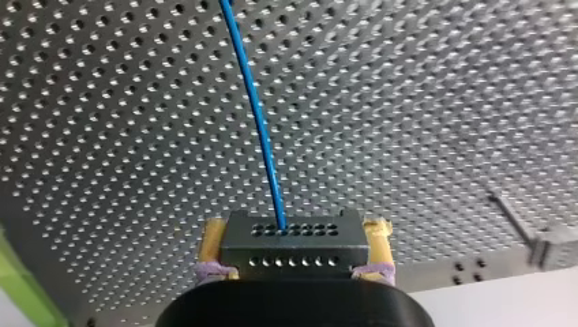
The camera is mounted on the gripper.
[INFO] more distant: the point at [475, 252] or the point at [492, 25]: the point at [475, 252]
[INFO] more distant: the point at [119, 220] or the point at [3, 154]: the point at [119, 220]
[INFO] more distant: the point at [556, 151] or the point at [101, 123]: the point at [556, 151]
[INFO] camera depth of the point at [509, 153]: 459 mm
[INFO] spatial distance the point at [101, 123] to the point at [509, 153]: 425 mm
